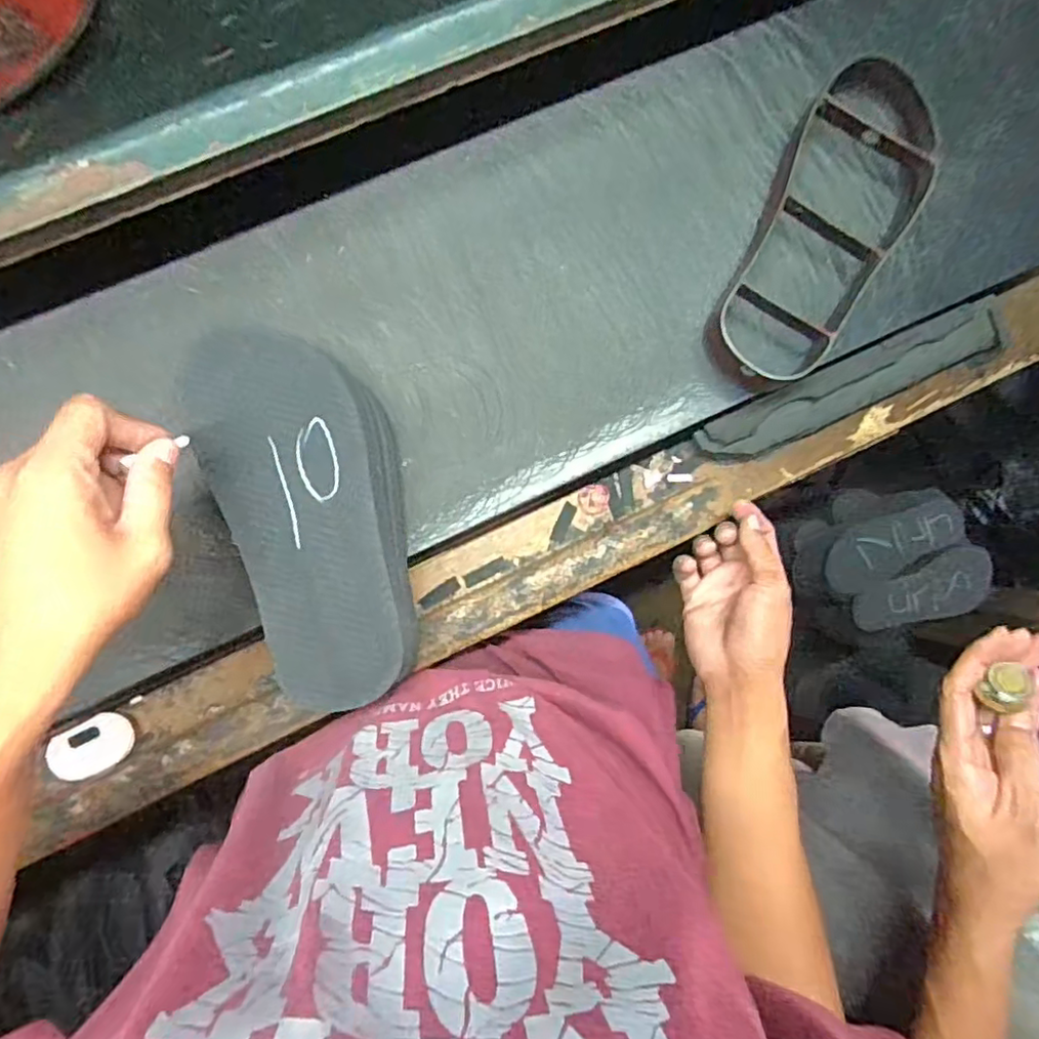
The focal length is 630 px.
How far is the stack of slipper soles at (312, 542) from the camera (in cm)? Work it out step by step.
Edges: (243, 327), (379, 698)
Physical size ~ 27.5 cm
Apparent size = sqrt((379 - 243)**2 + (698 - 327)**2) = 395 px
Depth = focal length * physical size / apparent size = 630 * 27.5 / 395 = 43.9 cm
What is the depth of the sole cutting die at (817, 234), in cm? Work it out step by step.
Edges: (907, 71), (753, 380)
Physical size ~ 26.3 cm
Apparent size = sqrt((907 - 753)**2 + (380 - 71)**2) = 345 px
Depth = focal length * physical size / apparent size = 630 * 26.3 / 345 = 48.0 cm
